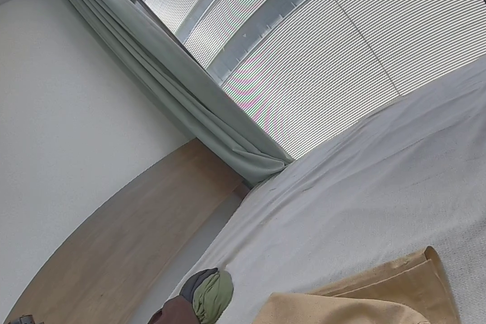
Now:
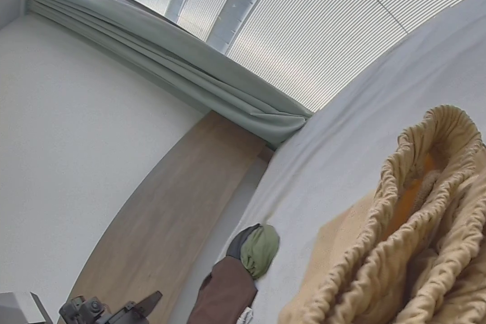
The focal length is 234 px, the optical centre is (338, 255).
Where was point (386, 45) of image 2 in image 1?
[372, 106]
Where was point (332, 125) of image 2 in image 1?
[305, 179]
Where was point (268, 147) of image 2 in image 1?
[245, 185]
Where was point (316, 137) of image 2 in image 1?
[289, 188]
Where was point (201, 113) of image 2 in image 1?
[185, 138]
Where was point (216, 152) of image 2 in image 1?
[192, 180]
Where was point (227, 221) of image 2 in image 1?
[190, 253]
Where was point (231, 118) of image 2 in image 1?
[214, 149]
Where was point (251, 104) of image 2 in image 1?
[235, 140]
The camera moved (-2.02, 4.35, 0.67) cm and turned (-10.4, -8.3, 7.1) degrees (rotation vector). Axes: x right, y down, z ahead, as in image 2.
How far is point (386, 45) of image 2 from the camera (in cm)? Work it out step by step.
Same point in image 1: (372, 106)
Lens distortion: too large to triangulate
Estimated depth ≈ 85.5 cm
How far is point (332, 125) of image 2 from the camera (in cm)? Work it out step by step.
Same point in image 1: (305, 179)
Lens distortion: too large to triangulate
Estimated depth ≈ 65.0 cm
